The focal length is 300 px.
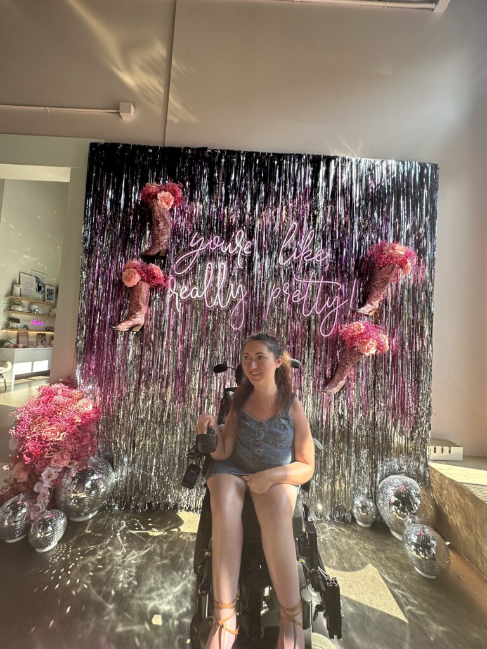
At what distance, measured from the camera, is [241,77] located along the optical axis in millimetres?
2783

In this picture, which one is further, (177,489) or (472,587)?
(177,489)

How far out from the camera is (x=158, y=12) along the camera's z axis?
113 inches

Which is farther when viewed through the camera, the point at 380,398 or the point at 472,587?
the point at 380,398

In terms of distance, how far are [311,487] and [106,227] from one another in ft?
9.14

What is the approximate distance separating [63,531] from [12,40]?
433 centimetres

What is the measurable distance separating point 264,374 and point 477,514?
5.64ft

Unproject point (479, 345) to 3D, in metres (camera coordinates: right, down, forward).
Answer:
(2.06, 0.18, 2.66)

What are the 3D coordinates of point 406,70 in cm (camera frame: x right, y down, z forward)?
(149, -233, 279)

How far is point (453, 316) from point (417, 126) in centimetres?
175

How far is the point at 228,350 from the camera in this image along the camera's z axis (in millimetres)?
2516

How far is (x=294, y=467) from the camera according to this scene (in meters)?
1.65

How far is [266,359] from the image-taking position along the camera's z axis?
1774 millimetres

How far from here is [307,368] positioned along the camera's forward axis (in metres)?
2.51

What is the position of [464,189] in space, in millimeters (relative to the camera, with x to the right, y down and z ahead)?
(2001, -1220, 2752)

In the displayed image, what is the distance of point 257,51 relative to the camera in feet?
9.18

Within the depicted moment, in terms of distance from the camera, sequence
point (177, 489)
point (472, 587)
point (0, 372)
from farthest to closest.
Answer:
1. point (0, 372)
2. point (177, 489)
3. point (472, 587)

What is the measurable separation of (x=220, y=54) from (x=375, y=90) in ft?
4.78

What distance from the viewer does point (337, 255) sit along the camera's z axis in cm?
256

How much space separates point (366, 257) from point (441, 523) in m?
2.15

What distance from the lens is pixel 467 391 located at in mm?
2652

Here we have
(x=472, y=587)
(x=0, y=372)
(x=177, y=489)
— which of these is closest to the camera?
(x=472, y=587)
